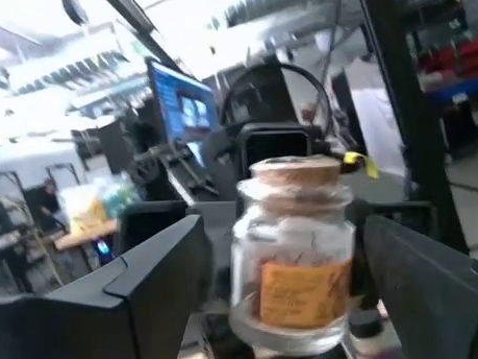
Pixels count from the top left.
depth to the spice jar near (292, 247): 9.4cm
